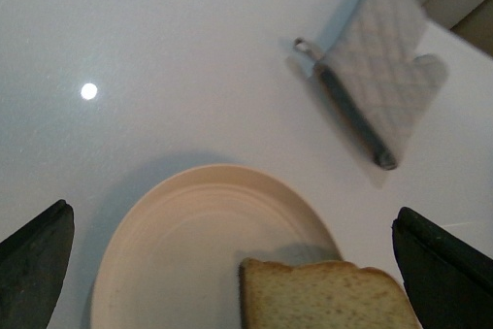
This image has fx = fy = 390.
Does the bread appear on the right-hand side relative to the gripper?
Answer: Yes.
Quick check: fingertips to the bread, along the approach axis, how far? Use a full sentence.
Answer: The forward offset of the bread from the gripper's fingertips along the gripper's pointing direction is 102 mm.
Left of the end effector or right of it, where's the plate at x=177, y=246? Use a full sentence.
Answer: Relative to the end effector, the plate falls on the left.
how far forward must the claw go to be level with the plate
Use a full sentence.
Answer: In the pointing direction, the distance still to close between the jaws and the plate is 141 mm.
